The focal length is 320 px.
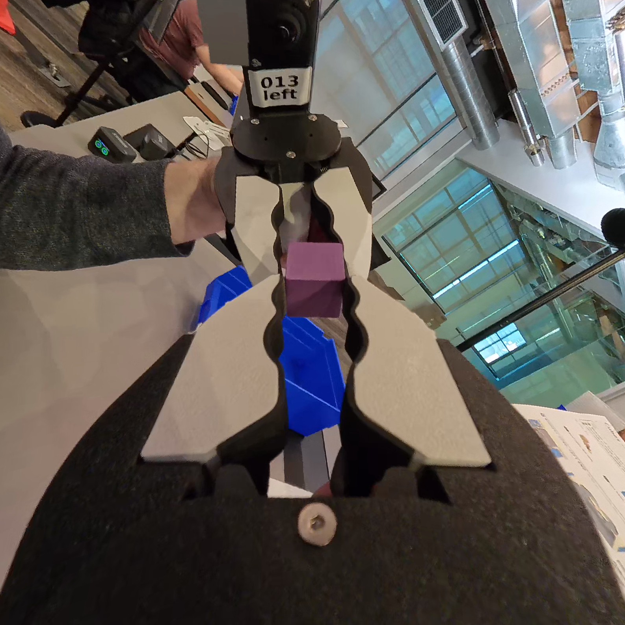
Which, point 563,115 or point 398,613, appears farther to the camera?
point 563,115

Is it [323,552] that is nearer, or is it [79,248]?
[323,552]

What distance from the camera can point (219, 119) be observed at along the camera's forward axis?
1.64 metres

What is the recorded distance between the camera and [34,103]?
66.91 inches

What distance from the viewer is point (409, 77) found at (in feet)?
14.70

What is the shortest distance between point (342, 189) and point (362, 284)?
10.1cm

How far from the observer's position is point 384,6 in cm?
395.9

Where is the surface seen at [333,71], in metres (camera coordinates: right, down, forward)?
(0.292, -3.375, 4.343)

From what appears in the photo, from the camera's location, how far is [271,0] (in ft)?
0.49

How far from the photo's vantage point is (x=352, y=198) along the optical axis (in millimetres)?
191

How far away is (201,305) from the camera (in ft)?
1.82

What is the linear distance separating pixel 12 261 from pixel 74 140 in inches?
19.28

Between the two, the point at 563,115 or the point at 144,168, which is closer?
the point at 144,168

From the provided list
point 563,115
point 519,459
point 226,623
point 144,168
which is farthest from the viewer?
point 563,115

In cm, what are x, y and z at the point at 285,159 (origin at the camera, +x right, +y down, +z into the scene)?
(-1.8, -9.9, 20.0)

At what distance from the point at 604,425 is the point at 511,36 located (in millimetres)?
3534

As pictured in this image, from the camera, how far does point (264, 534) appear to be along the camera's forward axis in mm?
49

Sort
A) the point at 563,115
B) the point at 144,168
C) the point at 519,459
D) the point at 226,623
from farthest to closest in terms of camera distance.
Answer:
the point at 563,115 → the point at 144,168 → the point at 519,459 → the point at 226,623

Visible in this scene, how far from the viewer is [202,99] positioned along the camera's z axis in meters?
1.59

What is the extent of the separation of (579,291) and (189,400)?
16.929ft

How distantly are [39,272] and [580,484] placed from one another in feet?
2.33

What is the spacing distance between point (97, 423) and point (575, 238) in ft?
16.93

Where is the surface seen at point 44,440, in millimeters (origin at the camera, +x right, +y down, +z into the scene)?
(-248, 117, 298)
